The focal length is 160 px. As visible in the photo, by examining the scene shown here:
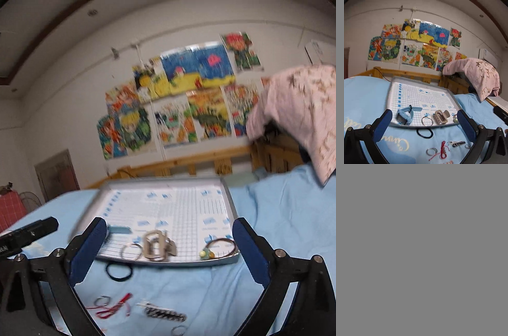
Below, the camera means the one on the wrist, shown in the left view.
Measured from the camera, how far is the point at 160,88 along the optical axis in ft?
3.616

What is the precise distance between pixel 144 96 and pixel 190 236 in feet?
3.697

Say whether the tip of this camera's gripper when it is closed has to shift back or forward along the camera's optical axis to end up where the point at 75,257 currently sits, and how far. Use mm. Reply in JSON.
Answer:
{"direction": "back", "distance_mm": 67}

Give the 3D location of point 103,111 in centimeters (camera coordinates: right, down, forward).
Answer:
(-57.0, -50.0, 125.8)

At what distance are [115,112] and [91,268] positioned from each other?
4.029 ft

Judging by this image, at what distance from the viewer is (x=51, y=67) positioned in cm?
129.7

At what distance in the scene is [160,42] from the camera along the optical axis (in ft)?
3.283

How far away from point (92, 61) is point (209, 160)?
4.727 feet

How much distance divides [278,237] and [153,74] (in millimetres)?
1260

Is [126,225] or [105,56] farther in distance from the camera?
[105,56]

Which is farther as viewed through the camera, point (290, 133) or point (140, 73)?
point (140, 73)

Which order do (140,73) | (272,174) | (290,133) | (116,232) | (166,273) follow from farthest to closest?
(140,73), (272,174), (290,133), (116,232), (166,273)

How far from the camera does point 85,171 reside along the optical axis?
4.762 feet

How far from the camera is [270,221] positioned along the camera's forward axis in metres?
0.247

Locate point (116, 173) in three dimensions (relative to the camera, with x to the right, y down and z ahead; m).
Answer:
(-0.403, 0.043, 1.193)

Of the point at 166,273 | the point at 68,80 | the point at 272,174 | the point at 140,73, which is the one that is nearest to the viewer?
the point at 166,273

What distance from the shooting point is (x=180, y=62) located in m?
1.015

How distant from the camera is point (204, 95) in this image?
40.98 inches

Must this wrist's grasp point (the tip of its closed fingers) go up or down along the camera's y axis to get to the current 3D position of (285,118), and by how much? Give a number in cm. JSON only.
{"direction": "up", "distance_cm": 21.4}

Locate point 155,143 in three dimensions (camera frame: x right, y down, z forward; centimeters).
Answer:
(-9.6, -19.0, 121.1)

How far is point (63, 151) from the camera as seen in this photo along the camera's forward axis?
1.481 m

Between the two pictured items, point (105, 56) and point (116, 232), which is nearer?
point (116, 232)

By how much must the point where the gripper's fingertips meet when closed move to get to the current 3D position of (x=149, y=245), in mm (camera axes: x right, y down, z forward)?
(-35, 97, 133)

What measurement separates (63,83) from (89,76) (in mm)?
416

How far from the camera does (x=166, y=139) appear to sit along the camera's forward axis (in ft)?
3.880

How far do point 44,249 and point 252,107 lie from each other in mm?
1316

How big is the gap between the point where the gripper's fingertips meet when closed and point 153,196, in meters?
0.298
